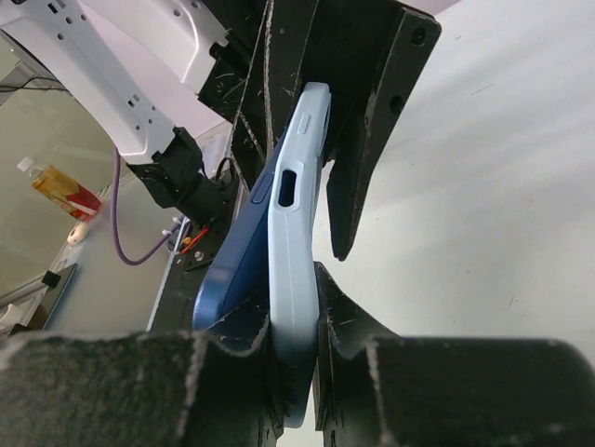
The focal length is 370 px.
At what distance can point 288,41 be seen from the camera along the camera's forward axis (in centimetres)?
16.4

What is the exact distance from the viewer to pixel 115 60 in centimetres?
39.4

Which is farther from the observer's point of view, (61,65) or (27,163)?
(27,163)

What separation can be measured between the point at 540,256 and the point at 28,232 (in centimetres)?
190.8

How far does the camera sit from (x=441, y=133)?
15.97 inches

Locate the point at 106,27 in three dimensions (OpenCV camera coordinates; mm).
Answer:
(-368, -374, 678)

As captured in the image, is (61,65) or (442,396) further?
(61,65)

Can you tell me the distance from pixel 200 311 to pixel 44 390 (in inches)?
2.54

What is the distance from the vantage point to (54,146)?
145.1cm

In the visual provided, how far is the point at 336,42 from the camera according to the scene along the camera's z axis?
0.184m

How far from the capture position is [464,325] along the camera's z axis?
268 mm

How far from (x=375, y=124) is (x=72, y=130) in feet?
5.506

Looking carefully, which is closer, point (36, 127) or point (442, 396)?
point (442, 396)

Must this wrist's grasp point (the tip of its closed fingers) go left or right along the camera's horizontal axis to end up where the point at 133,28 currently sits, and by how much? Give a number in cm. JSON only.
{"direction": "left", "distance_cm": 15.6}

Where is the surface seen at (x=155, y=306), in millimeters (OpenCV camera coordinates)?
(-199, 110, 494)

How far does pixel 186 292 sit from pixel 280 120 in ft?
1.189

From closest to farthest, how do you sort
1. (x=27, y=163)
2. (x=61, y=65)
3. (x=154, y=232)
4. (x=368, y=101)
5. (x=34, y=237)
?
(x=368, y=101) → (x=61, y=65) → (x=154, y=232) → (x=27, y=163) → (x=34, y=237)

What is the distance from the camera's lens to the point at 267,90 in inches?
6.72

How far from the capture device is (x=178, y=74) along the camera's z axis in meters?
0.330

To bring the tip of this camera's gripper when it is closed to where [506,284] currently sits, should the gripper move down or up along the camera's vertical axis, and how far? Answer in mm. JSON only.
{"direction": "down", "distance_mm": 27}

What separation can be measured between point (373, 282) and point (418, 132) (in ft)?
0.655

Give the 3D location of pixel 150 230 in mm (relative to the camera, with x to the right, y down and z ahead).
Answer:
(-276, 8, 660)

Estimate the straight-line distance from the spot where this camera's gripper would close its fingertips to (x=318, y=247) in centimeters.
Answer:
25.3

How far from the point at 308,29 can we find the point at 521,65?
1.157 feet

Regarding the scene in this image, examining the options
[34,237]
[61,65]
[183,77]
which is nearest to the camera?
[183,77]

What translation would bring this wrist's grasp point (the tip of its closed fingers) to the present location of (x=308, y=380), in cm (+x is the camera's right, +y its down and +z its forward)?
(0.3, 2.2, -5.8)

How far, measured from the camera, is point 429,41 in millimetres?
179
